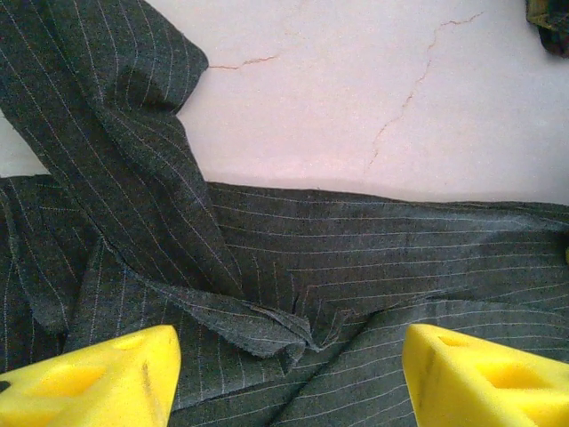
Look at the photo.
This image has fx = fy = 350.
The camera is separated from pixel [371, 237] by 0.262 meters.
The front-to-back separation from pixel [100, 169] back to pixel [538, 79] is 0.174 meters.
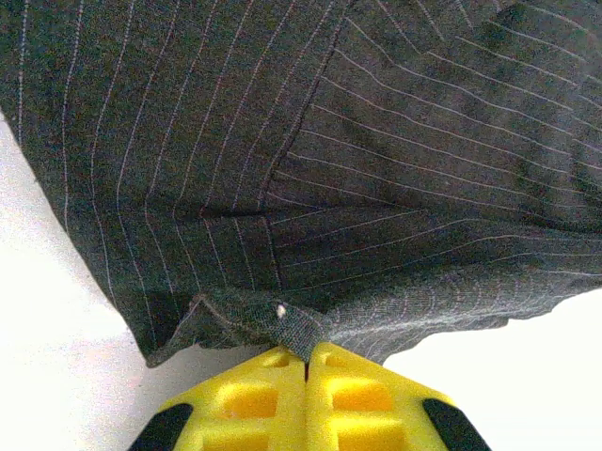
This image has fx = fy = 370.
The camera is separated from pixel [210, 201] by 0.159 meters.
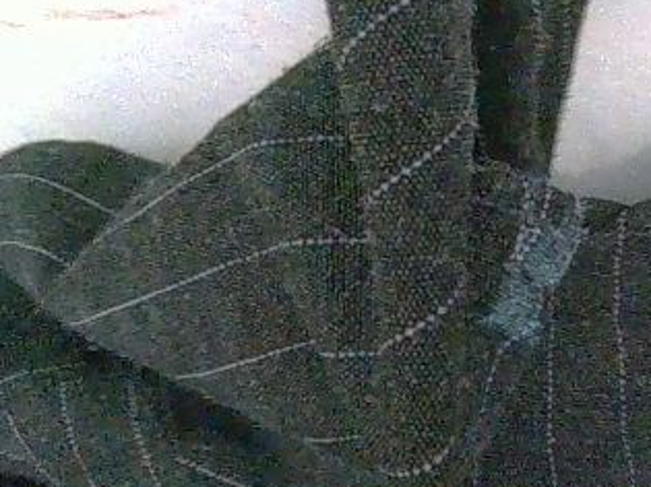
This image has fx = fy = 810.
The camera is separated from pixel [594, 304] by 0.145 meters.
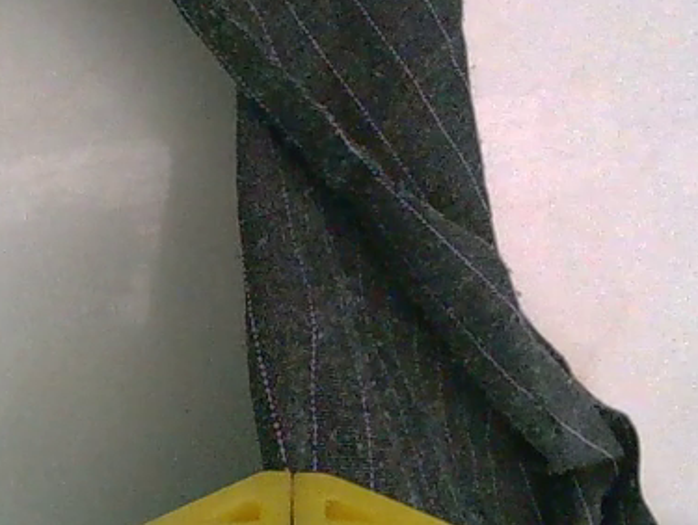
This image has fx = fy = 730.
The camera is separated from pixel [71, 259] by 0.153 meters.
